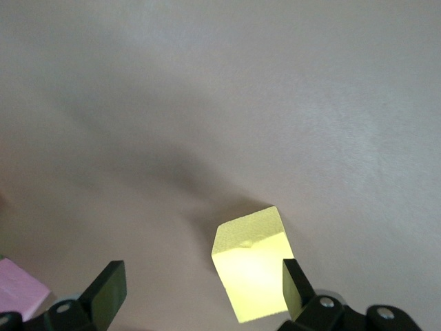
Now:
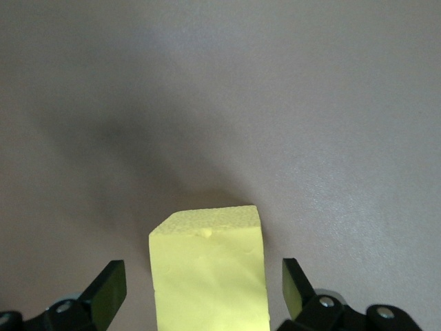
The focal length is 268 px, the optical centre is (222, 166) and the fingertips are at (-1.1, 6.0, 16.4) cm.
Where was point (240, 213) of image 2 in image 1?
[266, 218]
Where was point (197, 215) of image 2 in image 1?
[236, 227]
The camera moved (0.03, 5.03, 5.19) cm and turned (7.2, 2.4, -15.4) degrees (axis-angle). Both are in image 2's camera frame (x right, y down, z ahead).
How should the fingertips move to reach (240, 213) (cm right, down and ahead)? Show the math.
Same point in image 1: (266, 218)
Lens distortion: small
Corrected for the turn = (266, 218) rotated by (-7.2, -2.4, 15.4) degrees = (236, 262)
Shift in y = 262 − 213 = 49 px
Pixels from centre = 262 − 166 = 96 px
Depth = (focal length × move down − pixels from centre × move ahead) ÷ shift = (268 × 5.03 − 96 × 5.19) ÷ 49 = (1348.04 − 498.24) ÷ 49 = 849.8 ÷ 49 = 17.3 cm
Right of the camera = (x − centre x) × depth ÷ focal length = (240 − 222) × 17.3 ÷ 268 = 1.2 cm
Down from the camera = (y − centre y) × depth ÷ focal length = (213 − 166) × 17.3 ÷ 268 = 3.0 cm
Offset = (right, down, depth) − fingertips = (1.2, 3.0, 17.3) − (-1.1, 6.0, 16.4) = (2.3, -3.0, 0.9) cm
Between the fingers? no
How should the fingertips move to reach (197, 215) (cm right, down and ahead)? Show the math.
Same point in image 1: (236, 227)
Lens distortion: small
Corrected for the turn = (236, 227) rotated by (-7.2, -2.4, 15.4) degrees = (203, 263)
Shift in y = 263 − 215 = 48 px
Pixels from centre = 263 − 166 = 97 px
Depth = (focal length × move down − pixels from centre × move ahead) ÷ shift = (268 × 5.03 − 97 × 5.19) ÷ 48 = (1348.04 − 503.43) ÷ 48 = 844.61 ÷ 48 = 17.6 cm
Right of the camera = (x − centre x) × depth ÷ focal length = (197 − 222) × 17.6 ÷ 268 = -1.6 cm
Down from the camera = (y − centre y) × depth ÷ focal length = (215 − 166) × 17.6 ÷ 268 = 3.2 cm
Offset = (right, down, depth) − fingertips = (-1.6, 3.2, 17.6) − (-1.1, 6.0, 16.4) = (-0.5, -2.8, 1.2) cm
Between the fingers? no
